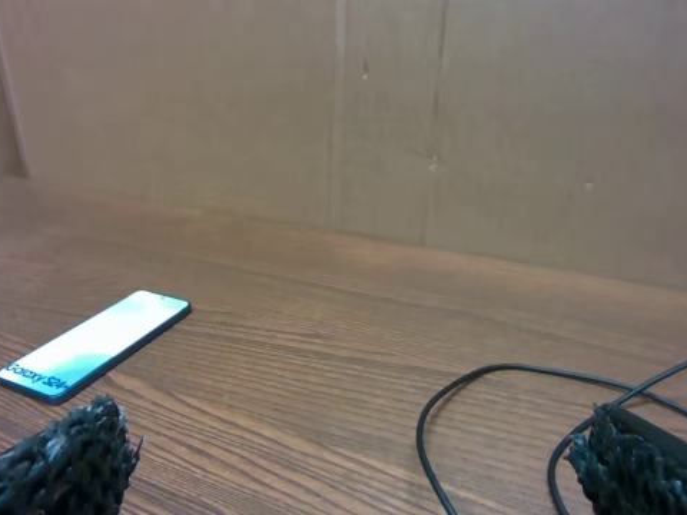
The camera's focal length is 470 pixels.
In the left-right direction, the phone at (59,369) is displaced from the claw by 0.262 meters left.
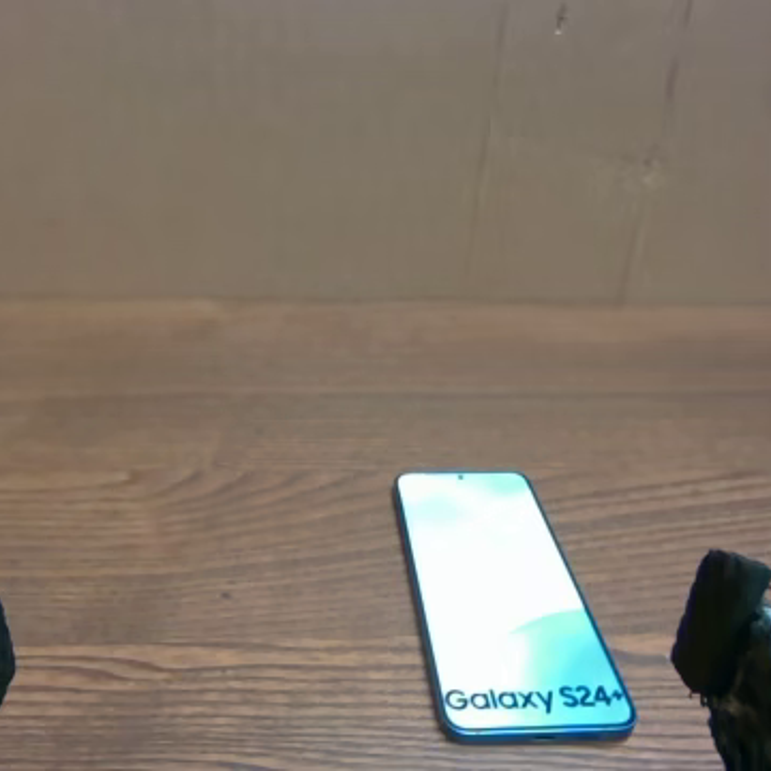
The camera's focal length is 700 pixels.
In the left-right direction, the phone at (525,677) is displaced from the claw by 0.083 meters right.
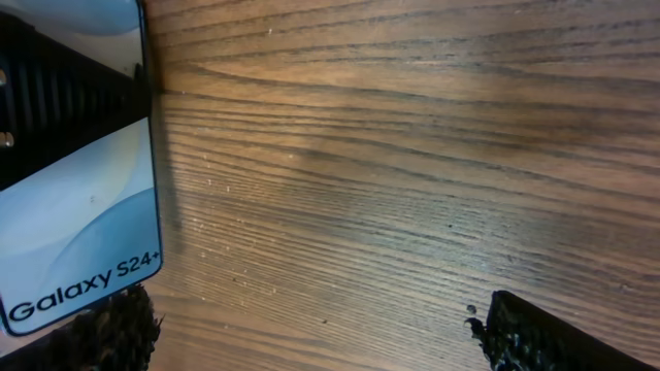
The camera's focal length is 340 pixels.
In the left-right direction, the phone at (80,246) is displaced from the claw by 0.124 meters left.
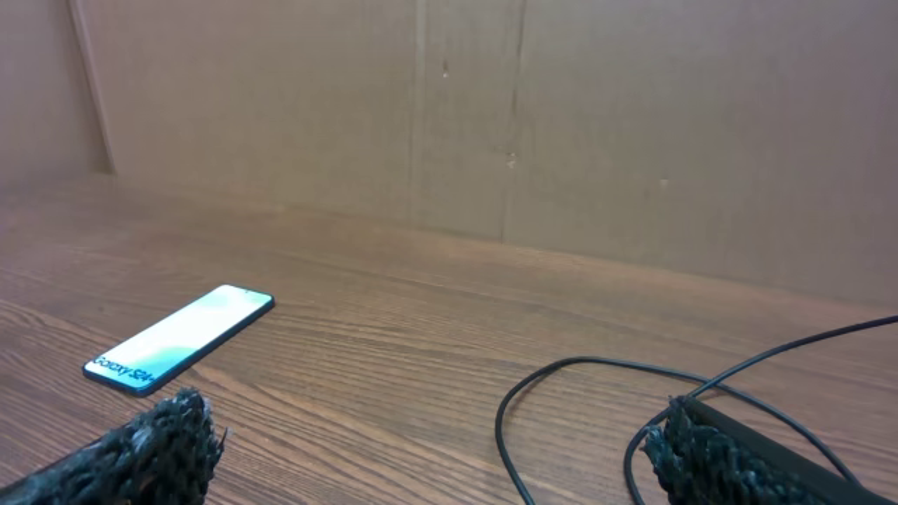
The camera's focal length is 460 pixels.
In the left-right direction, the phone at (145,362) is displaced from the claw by 0.262 meters left.
